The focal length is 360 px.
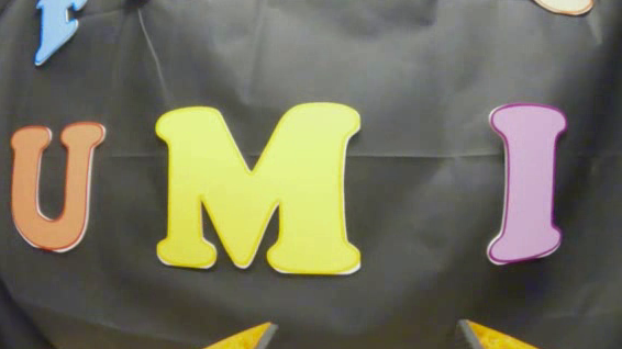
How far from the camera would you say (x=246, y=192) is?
0.600 m

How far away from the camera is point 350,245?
575 mm

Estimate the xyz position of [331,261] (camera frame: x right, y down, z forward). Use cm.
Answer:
(3.1, 16.5, 57.4)

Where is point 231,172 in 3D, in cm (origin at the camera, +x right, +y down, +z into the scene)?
(-13.9, -0.4, 60.8)

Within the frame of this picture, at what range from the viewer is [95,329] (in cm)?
60.3

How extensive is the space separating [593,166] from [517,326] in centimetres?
39.8

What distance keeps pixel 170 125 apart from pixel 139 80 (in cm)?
15.2

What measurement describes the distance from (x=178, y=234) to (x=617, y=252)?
88.3 centimetres

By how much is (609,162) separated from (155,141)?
0.908m

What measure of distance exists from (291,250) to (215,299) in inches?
7.00

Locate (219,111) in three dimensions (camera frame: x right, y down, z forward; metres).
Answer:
(-0.172, -0.131, 0.632)

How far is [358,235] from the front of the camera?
577 mm

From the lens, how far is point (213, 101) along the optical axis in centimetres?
63.7

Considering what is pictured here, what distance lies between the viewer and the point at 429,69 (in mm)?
613

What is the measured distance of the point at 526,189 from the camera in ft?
1.776

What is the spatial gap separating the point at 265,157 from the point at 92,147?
1.273 feet

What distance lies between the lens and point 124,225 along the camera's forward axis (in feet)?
2.036

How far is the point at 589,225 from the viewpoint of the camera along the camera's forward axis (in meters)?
0.536

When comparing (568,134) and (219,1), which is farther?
(219,1)

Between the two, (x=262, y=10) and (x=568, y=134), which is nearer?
(x=568, y=134)
